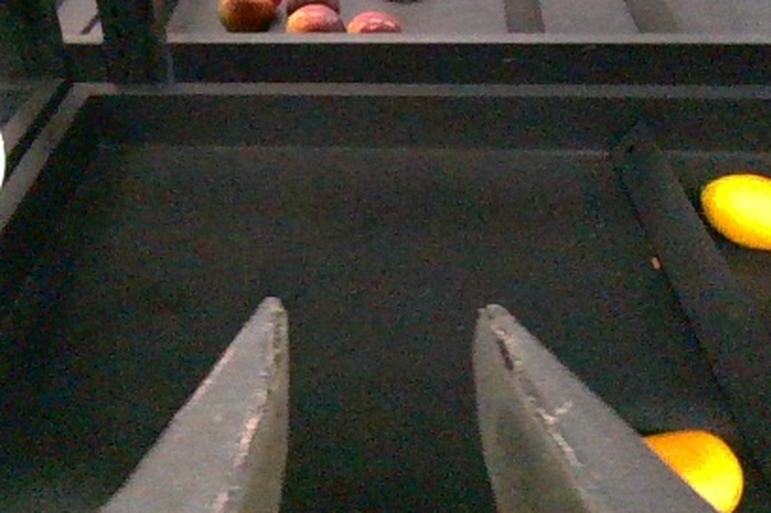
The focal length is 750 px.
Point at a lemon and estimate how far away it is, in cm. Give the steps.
Location: (755, 209)
Edge pixels: (748, 247), (765, 178)
Apparent size = sqrt((765 - 748)^2 + (247 - 178)^2) = 71 px
Real size ≈ 6.9 cm
Depth = focal length * real size / apparent size = 750 * 6.9 / 71 = 72.9 cm
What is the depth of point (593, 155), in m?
0.845
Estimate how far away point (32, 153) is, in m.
0.750
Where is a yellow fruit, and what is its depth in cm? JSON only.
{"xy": [700, 457], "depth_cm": 48.4}
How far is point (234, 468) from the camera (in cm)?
7.0
